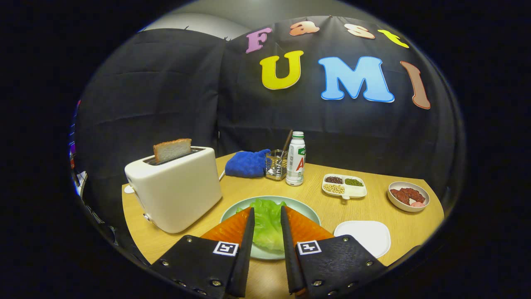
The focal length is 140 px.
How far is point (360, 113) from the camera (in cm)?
47.1
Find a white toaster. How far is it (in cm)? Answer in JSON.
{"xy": [174, 184], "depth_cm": 19.9}
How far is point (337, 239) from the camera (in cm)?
6.3
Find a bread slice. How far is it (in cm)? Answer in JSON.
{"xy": [168, 150], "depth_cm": 24.0}
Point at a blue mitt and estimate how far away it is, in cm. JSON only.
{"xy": [246, 164], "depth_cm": 52.1}
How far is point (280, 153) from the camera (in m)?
0.547
